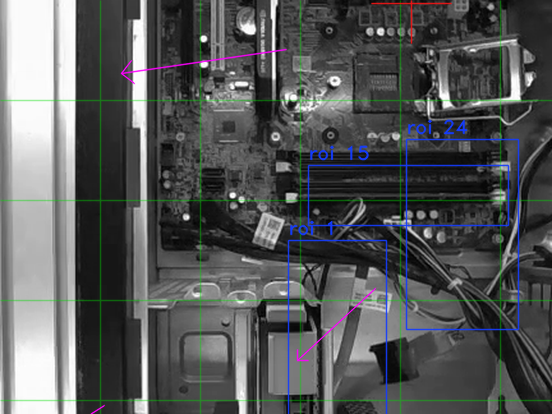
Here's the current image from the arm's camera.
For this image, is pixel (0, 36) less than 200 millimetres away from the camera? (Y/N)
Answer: N.
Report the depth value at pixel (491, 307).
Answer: ~289 millimetres.
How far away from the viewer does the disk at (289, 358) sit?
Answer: ~211 millimetres.
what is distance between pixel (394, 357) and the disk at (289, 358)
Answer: ~65 millimetres.
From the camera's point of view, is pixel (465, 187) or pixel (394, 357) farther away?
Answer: Pixel (465, 187).
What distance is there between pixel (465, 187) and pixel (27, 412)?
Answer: ~352 millimetres.
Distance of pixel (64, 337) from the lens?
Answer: ~361 millimetres.
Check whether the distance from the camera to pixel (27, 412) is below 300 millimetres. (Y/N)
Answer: N.
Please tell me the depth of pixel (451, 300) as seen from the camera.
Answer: ~369 millimetres.
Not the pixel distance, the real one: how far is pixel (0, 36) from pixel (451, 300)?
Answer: ~383 millimetres.
